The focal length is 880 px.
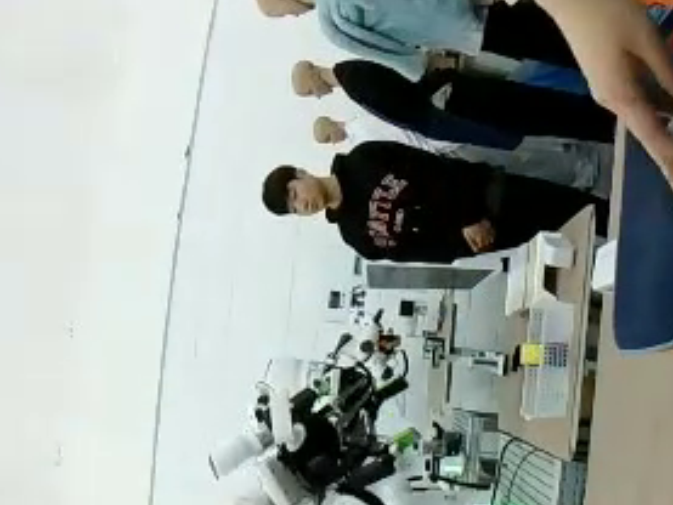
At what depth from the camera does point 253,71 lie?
4752 millimetres

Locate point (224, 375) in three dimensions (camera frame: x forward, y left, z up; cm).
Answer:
(450.5, 58.5, -62.6)

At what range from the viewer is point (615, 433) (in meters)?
1.02

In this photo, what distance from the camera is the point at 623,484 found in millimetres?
960

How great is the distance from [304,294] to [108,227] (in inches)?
43.49

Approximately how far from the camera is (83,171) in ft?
15.05

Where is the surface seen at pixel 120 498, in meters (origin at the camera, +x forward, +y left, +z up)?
(4.334, 1.137, -1.244)

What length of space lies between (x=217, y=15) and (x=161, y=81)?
0.48 metres

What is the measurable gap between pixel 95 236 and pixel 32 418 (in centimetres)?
100.1

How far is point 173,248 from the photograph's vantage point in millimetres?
4574

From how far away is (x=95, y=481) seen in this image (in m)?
4.34

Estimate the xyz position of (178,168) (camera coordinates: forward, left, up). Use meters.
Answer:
(4.641, 0.845, 0.449)

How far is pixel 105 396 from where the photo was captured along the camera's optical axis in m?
4.42

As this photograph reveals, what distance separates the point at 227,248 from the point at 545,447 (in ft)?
9.13

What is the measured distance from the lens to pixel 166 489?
4372 millimetres

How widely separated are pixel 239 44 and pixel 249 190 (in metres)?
0.83

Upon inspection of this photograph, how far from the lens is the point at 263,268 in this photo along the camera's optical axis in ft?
15.12
